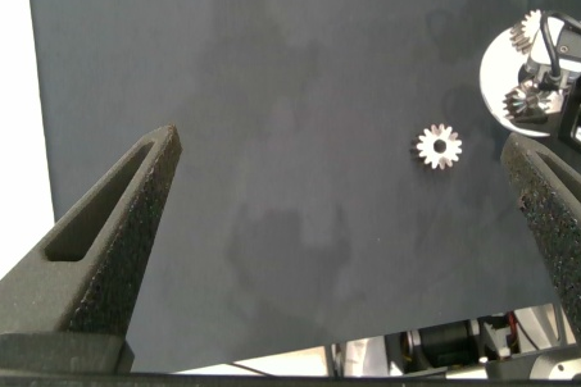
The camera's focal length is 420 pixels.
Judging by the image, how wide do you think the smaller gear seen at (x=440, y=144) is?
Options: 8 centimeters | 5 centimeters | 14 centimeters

5 centimeters

